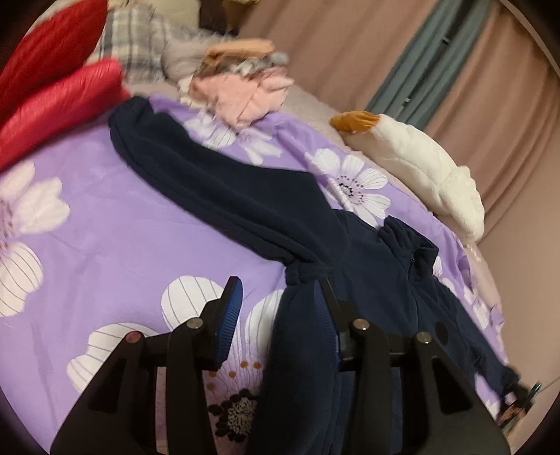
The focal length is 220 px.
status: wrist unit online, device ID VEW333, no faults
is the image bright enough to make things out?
Yes, the scene is lit well enough to see things clearly.
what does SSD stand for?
Solid-state drive
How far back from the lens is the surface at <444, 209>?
approx. 462 millimeters
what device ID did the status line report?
The reported device ID is VEW333.
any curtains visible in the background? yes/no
Yes, there are curtains hanging behind the bed.
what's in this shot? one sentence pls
A dark long-sleeved garment is spread out on a bed, with folded cloths and cushions around it and black gripper fingers in the foreground.
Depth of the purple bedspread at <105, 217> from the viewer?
approx. 159 millimeters
